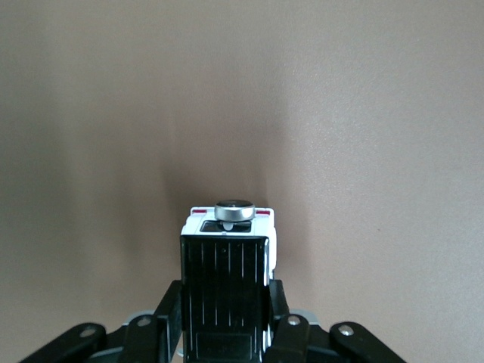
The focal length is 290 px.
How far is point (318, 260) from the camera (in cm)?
18.2
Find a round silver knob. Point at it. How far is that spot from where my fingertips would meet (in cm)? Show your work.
Where the fingertips would meet: at (225, 295), depth ≈ 16.4 cm
Round silver knob: at (234, 209), depth ≈ 14.4 cm
Forward = object depth - fingertip depth = 14.4 - 16.4 = -2.0 cm
Right of the fingertips ≈ 0.6 cm
Down from the fingertips ≈ -5.0 cm
Total distance = √(forward² + right² + down²) = √((-2.0)² + 0.6² + (-5.0)²) = 5.4 cm
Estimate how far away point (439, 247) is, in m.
0.17
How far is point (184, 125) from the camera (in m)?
0.17
